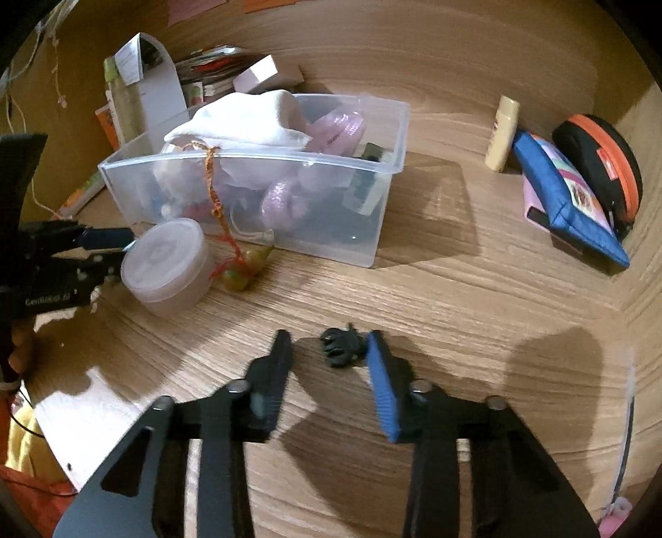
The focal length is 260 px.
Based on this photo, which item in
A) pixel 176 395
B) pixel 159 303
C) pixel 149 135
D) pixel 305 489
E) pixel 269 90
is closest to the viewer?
pixel 305 489

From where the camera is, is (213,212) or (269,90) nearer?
(213,212)

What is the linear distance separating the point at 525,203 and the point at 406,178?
0.137m

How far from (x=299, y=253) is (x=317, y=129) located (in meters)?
0.089

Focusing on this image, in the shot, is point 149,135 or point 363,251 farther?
point 149,135

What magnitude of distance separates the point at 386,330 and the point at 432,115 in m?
0.309

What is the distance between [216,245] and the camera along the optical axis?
0.181 meters

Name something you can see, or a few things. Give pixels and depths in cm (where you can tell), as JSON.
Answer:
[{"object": "clear plastic bin", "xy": [384, 174]}, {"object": "cream bottle", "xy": [502, 132], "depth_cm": 21.4}, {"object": "small black clip", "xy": [343, 341], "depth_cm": 12.2}, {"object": "round lidded jar", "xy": [165, 265], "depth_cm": 13.1}]

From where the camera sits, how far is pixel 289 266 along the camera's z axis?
0.543 feet

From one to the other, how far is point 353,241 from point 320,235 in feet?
0.068

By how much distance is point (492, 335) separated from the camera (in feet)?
0.413

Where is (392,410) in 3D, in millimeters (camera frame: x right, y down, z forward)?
(20, 42, 69)

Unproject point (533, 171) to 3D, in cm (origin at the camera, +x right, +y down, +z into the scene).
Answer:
(20.6, -10.4, 17.7)

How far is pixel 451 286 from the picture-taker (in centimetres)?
15.0

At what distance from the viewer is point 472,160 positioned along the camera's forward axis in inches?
10.79

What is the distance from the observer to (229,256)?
0.172 metres

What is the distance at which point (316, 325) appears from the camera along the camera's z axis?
13.7 cm

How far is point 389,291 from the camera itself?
0.492ft
